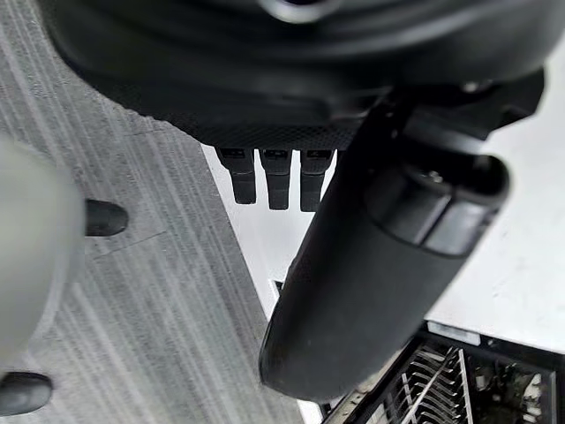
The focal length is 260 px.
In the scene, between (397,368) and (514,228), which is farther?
(397,368)

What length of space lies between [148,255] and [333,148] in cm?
60.1

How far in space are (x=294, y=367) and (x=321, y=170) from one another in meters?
0.097

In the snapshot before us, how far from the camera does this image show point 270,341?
6.8cm

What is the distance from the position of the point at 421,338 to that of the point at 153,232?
55.7 cm

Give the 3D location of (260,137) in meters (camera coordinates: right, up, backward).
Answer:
(-0.011, 0.028, -0.084)

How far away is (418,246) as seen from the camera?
4.3 centimetres

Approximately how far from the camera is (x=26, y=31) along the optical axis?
454 millimetres

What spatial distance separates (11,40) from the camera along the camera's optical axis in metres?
0.442

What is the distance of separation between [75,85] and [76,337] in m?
0.486

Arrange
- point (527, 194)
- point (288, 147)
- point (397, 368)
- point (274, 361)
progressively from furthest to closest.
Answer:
1. point (397, 368)
2. point (527, 194)
3. point (288, 147)
4. point (274, 361)

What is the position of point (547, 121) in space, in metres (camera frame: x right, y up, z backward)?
(0.182, 0.076, -0.190)

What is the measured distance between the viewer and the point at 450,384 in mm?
375

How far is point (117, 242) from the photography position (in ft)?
1.801

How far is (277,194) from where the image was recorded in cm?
17.6

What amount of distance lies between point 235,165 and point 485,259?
0.258m

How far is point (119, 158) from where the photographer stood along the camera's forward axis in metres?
0.550

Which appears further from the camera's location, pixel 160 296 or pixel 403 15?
pixel 160 296

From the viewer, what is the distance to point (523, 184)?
216 mm

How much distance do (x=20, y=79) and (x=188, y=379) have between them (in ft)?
2.267

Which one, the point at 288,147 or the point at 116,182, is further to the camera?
the point at 116,182

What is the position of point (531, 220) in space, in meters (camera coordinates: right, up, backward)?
(0.196, 0.005, -0.222)

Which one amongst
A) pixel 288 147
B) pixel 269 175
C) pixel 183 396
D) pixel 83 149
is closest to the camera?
pixel 288 147
